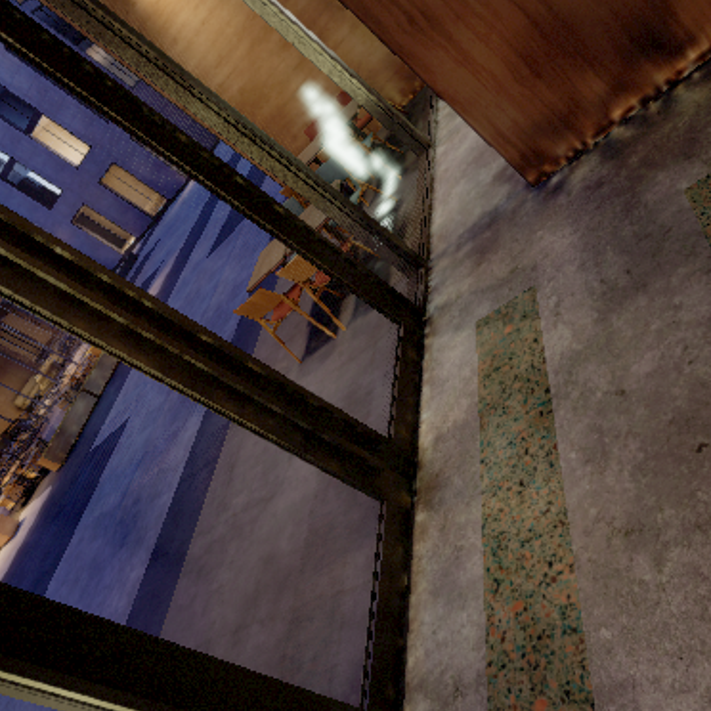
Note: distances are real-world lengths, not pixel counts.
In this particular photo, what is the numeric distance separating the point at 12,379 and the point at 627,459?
98.2ft

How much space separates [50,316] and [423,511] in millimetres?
2172

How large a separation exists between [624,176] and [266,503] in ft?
11.9

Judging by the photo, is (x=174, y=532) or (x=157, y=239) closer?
(x=174, y=532)

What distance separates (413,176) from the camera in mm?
6400

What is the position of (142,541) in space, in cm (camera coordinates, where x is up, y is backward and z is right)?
(-230, -827, -267)

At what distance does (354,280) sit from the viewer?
14.2 feet

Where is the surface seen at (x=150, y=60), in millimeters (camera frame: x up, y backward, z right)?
(1992, -3979, -1372)

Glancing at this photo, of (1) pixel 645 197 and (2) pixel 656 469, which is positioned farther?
(1) pixel 645 197

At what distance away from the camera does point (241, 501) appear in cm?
555

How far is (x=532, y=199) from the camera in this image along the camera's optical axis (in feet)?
14.1

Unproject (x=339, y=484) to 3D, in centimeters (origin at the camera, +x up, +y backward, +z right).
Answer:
(-87, -443, -10)

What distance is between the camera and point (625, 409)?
2.79m

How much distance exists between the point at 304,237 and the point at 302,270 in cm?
114

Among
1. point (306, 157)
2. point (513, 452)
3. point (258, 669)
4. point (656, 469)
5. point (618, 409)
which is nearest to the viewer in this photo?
point (656, 469)

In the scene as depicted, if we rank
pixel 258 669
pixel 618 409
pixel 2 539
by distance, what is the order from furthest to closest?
1. pixel 2 539
2. pixel 258 669
3. pixel 618 409

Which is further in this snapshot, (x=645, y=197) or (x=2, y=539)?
(x=2, y=539)

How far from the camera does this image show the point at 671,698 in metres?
2.11

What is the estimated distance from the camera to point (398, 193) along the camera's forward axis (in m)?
6.49

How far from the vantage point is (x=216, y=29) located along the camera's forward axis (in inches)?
301

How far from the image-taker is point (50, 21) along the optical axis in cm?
3287

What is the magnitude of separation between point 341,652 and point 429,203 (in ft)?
12.3

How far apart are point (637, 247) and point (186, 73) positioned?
10.3ft
